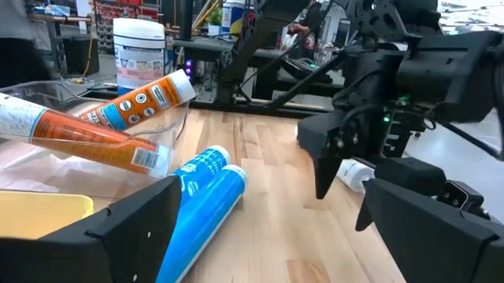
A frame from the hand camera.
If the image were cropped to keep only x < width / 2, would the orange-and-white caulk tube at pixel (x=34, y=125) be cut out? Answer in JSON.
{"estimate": "no"}
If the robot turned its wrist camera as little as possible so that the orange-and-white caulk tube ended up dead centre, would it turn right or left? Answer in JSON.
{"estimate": "left"}
